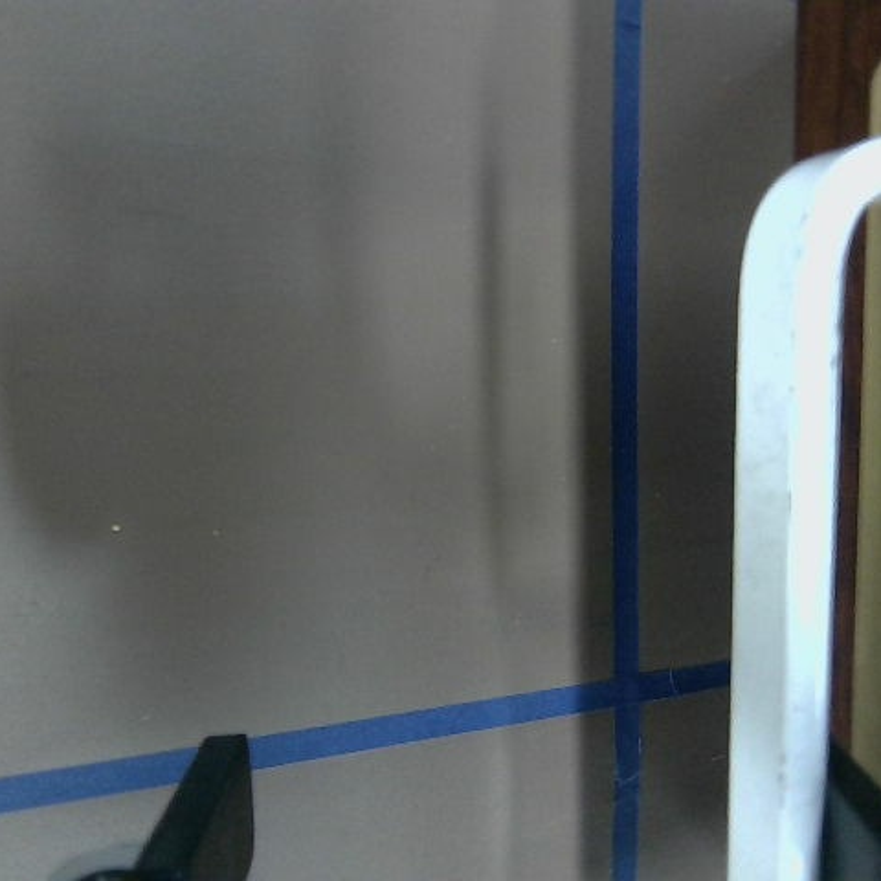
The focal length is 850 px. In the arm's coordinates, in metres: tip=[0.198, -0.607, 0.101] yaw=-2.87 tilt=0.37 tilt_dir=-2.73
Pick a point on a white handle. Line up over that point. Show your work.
White handle: pixel (802, 228)
Spot straight below the gripper: (358, 614)
Offset right in the image: about 0.024 m
Offset up in the image: about 0.089 m
Image right, in the arm's axes = (cos(yaw), sin(yaw)) = (cos(-2.87), sin(-2.87)) = (-0.963, -0.268)
Image up, in the arm's axes = (-sin(yaw), cos(yaw)) = (0.268, -0.963)
Move = offset right * image right + offset up * image up = 0.024 * (-0.963, -0.268) + 0.089 * (0.268, -0.963) = (0.001, -0.092) m
New position = tip + move = (0.198, -0.607) + (0.001, -0.092) = (0.199, -0.699) m
Distance to move = sqrt(0.001^2 + (-0.092)^2) = 0.092 m
Already lined up (within 0.02 m)? 0.092 >= 0.02, so no
